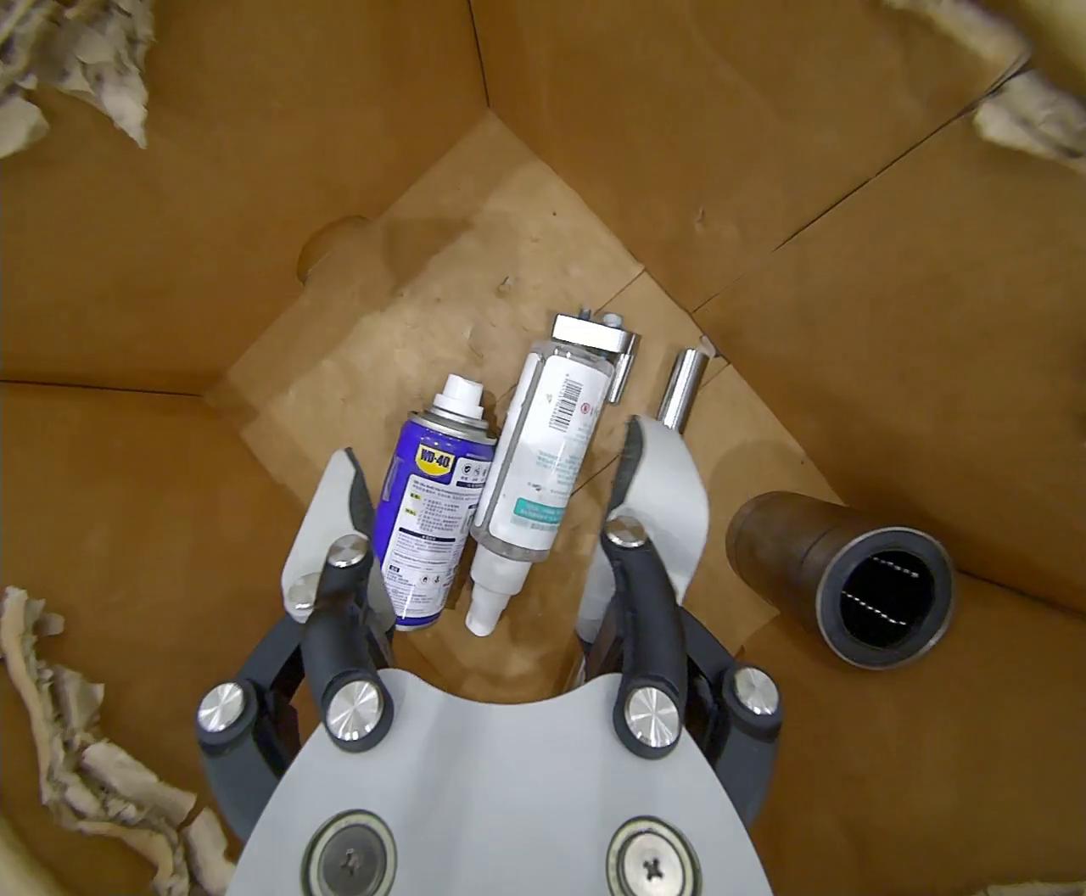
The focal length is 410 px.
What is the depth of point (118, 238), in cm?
12.8
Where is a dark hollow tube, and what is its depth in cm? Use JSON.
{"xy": [836, 571], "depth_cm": 12.9}
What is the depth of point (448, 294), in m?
0.21
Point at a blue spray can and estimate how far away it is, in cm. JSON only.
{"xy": [433, 517], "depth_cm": 17.6}
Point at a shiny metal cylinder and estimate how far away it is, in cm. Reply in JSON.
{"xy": [684, 387], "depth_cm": 19.2}
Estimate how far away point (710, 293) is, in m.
0.17
